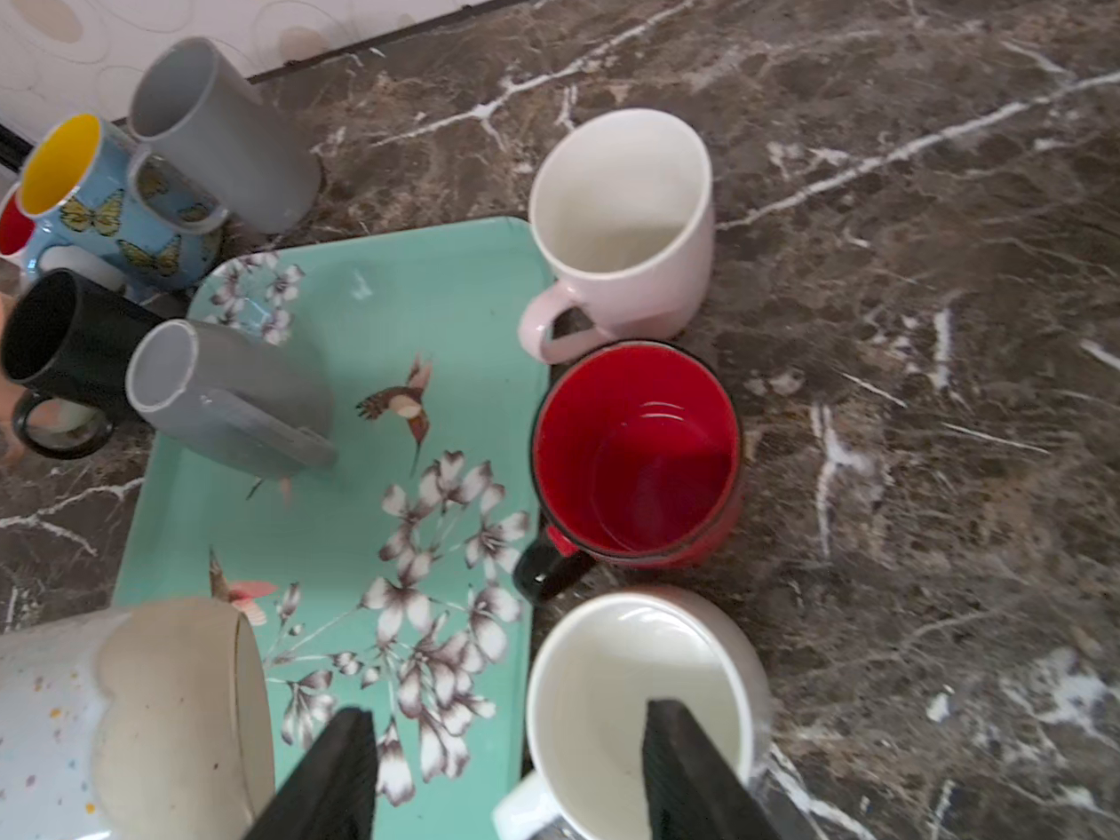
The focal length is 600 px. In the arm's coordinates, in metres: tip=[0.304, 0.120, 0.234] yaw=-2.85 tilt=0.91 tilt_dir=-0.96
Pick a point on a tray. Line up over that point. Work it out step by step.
Tray: pixel (395, 313)
Spot straight below the gripper: (681, 683)
Error right in the image ≈ -0.172 m
Error up in the image ≈ 0.217 m
Image right, in the arm's axes = (cos(yaw), sin(yaw)) = (cos(-2.85), sin(-2.85)) = (-0.958, -0.287)
Image up, in the arm's axes = (-sin(yaw), cos(yaw)) = (0.287, -0.958)
Move = error right · image right + error up · image up = -0.172 · (-0.958, -0.287) + 0.217 · (0.287, -0.958) = (0.227, -0.159) m
Goal = tip + move = (0.304, 0.120) + (0.227, -0.159) = (0.531, -0.039) m
Distance to move = √(0.227² + (-0.159)²) = 0.277 m
Lined up to begin with (within 0.02 m)? 0.277 ≥ 0.02, so no
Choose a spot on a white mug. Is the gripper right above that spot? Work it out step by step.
White mug: pixel (649, 642)
Spot straight below the gripper: (681, 683)
Error right in the image ≈ -0.001 m
Error up in the image ≈ 0.015 m
Image right, in the arm's axes = (cos(yaw), sin(yaw)) = (cos(-2.85), sin(-2.85)) = (-0.958, -0.287)
Image up, in the arm's axes = (-sin(yaw), cos(yaw)) = (0.287, -0.958)
Move = error right · image right + error up · image up = -0.001 · (-0.958, -0.287) + 0.015 · (0.287, -0.958) = (0.005, -0.014) m
Goal = tip + move = (0.304, 0.120) + (0.005, -0.014) = (0.309, 0.106) m
Distance to move = √(0.005² + (-0.014)²) = 0.015 m
Lined up (within 0.02 m)? 0.015 < 0.02, so yes
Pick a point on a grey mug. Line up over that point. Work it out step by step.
Grey mug: pixel (200, 121)
Spot straight below the gripper: (681, 683)
Error right in the image ≈ -0.265 m
Error up in the image ≈ 0.314 m
Image right, in the arm's axes = (cos(yaw), sin(yaw)) = (cos(-2.85), sin(-2.85)) = (-0.958, -0.287)
Image up, in the arm's axes = (-sin(yaw), cos(yaw)) = (0.287, -0.958)
Move = error right · image right + error up · image up = -0.265 · (-0.958, -0.287) + 0.314 · (0.287, -0.958) = (0.344, -0.225) m
Goal = tip + move = (0.304, 0.120) + (0.344, -0.225) = (0.648, -0.105) m
Distance to move = √(0.344² + (-0.225)²) = 0.411 m
Lined up to begin with (within 0.02 m)? 0.411 ≥ 0.02, so no
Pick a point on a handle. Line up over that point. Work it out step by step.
Handle: pixel (554, 302)
Spot straight below the gripper: (681, 683)
Error right in the image ≈ -0.032 m
Error up in the image ≈ 0.152 m
Image right, in the arm's axes = (cos(yaw), sin(yaw)) = (cos(-2.85), sin(-2.85)) = (-0.958, -0.287)
Image up, in the arm's axes = (-sin(yaw), cos(yaw)) = (0.287, -0.958)
Move = error right · image right + error up · image up = -0.032 · (-0.958, -0.287) + 0.152 · (0.287, -0.958) = (0.074, -0.136) m
Goal = tip + move = (0.304, 0.120) + (0.074, -0.136) = (0.378, -0.016) m
Distance to move = √(0.074² + (-0.136)²) = 0.155 m
Lined up to begin with (within 0.02 m)? 0.155 ≥ 0.02, so no
